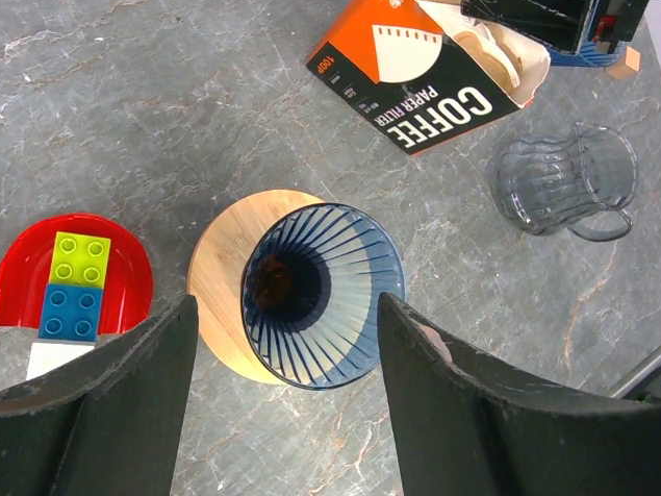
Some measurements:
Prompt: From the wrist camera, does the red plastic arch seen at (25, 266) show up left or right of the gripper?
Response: left

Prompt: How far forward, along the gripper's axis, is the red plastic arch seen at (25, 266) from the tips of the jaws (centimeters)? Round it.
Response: 9 centimeters

